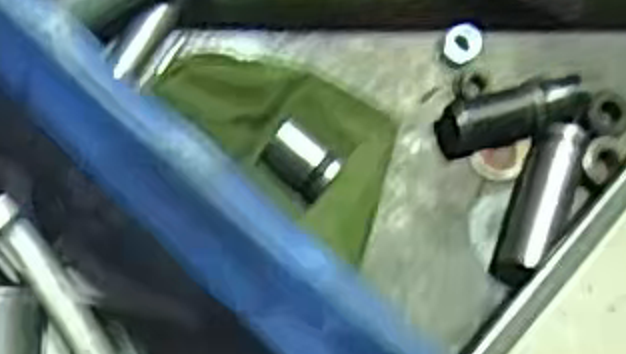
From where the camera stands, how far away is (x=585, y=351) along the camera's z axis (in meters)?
1.37

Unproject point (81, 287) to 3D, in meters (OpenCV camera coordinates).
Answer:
(-0.110, 0.052, 0.532)

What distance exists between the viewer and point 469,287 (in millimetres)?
615

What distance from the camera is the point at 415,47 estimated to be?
0.64 metres

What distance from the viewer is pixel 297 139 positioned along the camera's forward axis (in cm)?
59.0

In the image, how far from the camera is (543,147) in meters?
0.63

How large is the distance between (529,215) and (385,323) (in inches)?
7.20

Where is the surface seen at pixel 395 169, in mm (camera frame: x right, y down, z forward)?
(43, -5, 622)

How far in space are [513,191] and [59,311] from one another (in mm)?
253

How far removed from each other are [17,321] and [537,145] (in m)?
0.29

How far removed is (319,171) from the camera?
590 millimetres

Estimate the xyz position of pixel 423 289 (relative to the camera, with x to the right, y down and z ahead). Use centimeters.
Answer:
(5.7, 5.9, 61.0)

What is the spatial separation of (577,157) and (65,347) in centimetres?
28.8

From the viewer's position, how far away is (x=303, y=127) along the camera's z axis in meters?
0.62

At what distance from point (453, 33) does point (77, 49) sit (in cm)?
26.0

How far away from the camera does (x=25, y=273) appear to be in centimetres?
52.5

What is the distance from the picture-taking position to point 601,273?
1.41m

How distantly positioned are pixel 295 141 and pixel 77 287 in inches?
5.41
